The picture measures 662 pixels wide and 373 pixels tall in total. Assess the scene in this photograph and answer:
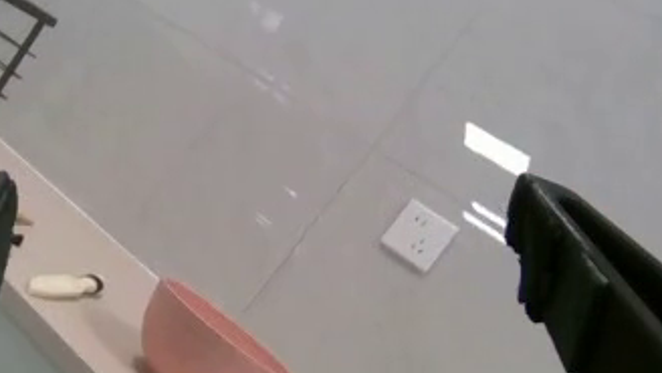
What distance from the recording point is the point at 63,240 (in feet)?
2.529

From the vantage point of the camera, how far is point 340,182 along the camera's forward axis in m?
1.076

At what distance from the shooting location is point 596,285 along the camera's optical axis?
10.3 centimetres

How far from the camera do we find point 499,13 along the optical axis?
1091 mm

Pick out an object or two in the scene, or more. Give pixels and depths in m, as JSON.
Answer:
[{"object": "pink bowl", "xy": [214, 353], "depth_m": 0.490}, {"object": "white knife", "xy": [63, 285], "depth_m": 0.533}]

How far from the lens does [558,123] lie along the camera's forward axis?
1.025m

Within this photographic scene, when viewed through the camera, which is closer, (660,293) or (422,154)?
(660,293)

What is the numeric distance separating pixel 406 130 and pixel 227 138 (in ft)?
1.005

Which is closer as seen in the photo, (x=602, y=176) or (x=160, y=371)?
(x=160, y=371)

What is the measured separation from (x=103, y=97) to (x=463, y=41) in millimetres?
661

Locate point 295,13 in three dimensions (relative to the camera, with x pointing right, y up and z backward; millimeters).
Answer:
(-68, 306, -1182)

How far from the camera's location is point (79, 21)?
51.18 inches

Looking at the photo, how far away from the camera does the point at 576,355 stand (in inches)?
4.24

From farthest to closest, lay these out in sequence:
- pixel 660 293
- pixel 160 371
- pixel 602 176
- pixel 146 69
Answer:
pixel 146 69, pixel 602 176, pixel 160 371, pixel 660 293

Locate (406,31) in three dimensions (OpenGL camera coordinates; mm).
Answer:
(116, 252, -1121)

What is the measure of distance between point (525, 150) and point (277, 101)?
0.402 metres

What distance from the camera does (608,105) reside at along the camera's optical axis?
1.017 meters

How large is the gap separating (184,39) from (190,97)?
0.122 m
